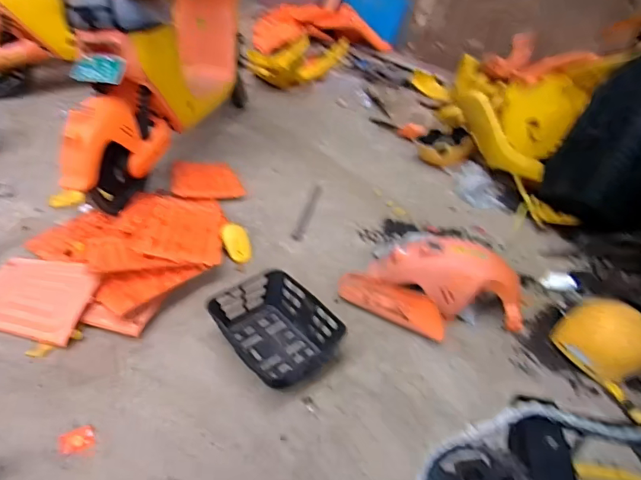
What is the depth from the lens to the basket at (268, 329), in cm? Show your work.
Opposite edges: (229, 287), (316, 374)
Actual size across the view ≈ 34.0 cm
Size in pixels = √((316 − 229)² + (374 − 287)²) = 123 px
Focal length ≈ 440 px
Depth = focal length × actual size ÷ size in pixels = 440 × 34.0 ÷ 123 = 121.6 cm
